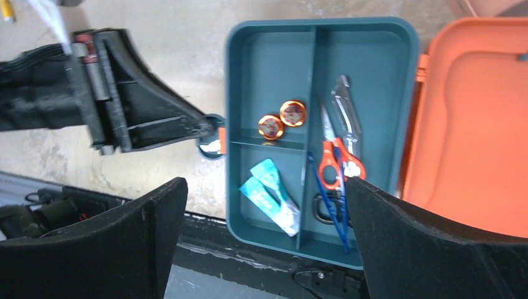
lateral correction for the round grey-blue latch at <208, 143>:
Left.
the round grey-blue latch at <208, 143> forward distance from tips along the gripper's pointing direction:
10.5 centimeters.
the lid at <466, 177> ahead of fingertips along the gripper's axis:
5.1 centimeters.
